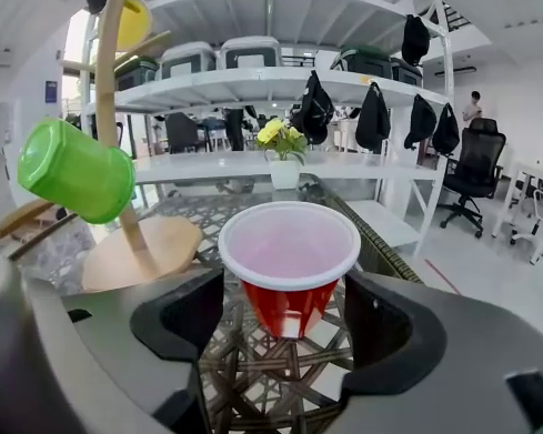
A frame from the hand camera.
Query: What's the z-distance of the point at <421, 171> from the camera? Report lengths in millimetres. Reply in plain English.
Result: Along the camera's viewing axis, the point at <421, 171> is 683 mm out.
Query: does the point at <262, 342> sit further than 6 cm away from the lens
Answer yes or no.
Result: Yes.
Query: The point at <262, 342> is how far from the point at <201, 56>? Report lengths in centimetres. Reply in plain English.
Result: The Euclidean distance from the point at <201, 56> to the point at <262, 342> measures 98.6 cm.
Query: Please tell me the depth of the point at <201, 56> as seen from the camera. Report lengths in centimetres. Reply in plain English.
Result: Relative to the camera, the point at <201, 56> sits at a depth of 53.5 cm.
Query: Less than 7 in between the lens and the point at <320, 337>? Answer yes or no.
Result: Yes.
